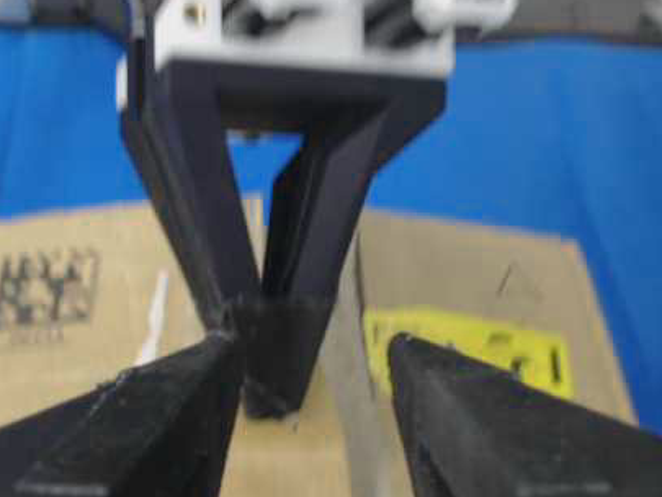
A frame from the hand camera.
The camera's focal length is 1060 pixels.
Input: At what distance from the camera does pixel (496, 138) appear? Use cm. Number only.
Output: 56.8
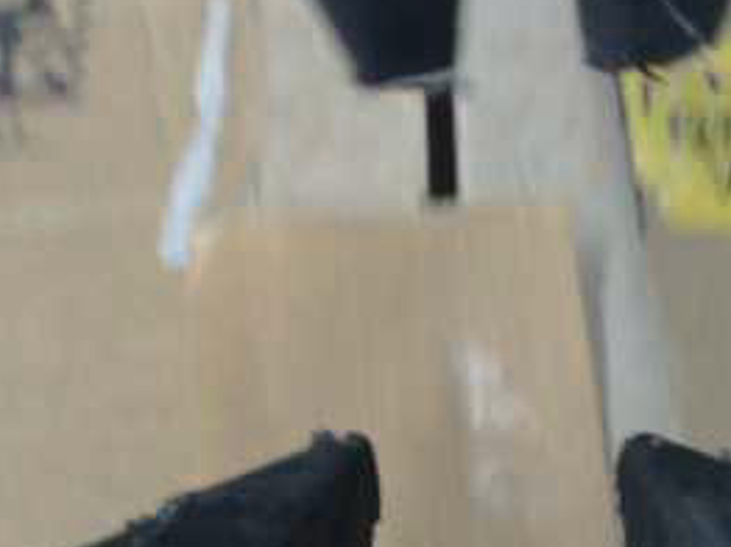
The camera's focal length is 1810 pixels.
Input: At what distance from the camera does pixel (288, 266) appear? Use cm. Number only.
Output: 23.4
